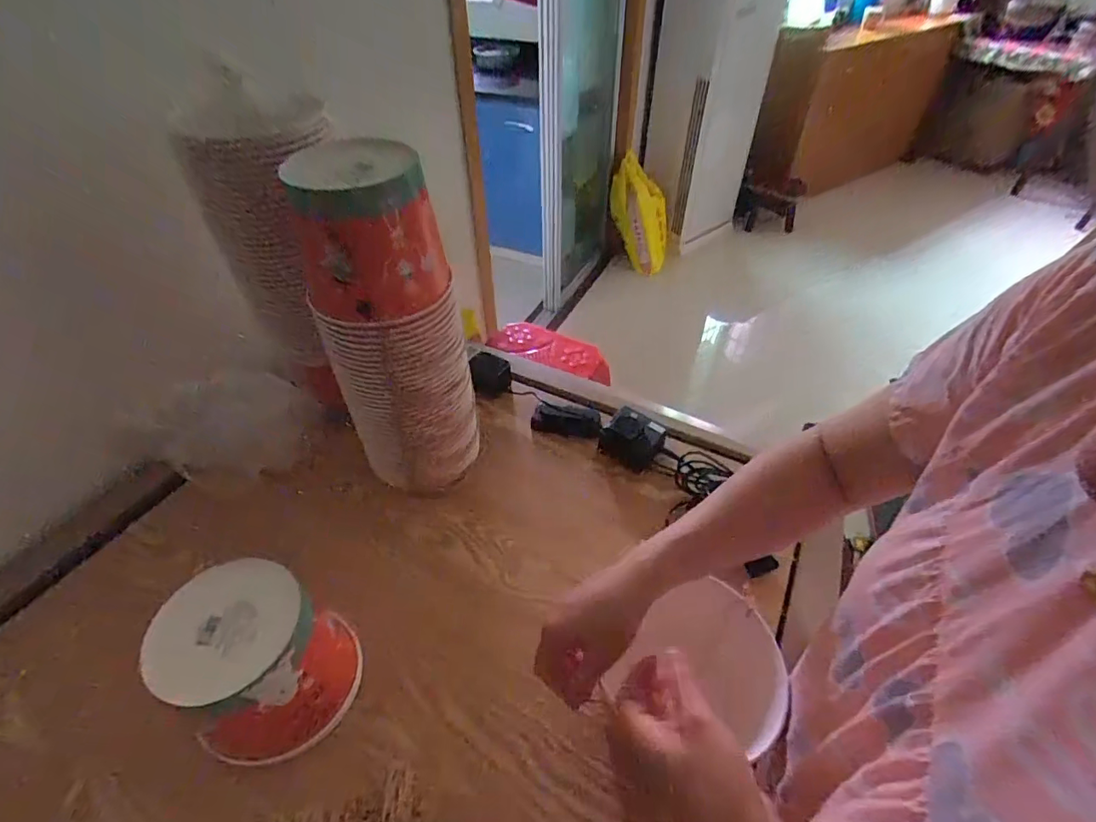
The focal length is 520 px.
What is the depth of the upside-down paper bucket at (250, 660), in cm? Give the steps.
Edge pixels: (180, 585), (329, 734)
True size ~ 20.3 cm
Size in the image = sqrt((329 - 180)**2 + (734 - 585)**2) = 211 px
Depth = focal length * true size / size in the image = 520 * 20.3 / 211 = 50.0 cm
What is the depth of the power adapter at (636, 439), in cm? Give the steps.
Edge pixels: (603, 427), (655, 459)
True size ~ 8.9 cm
Size in the image = sqrt((655 - 603)**2 + (459 - 427)**2) = 61 px
Depth = focal length * true size / size in the image = 520 * 8.9 / 61 = 75.9 cm
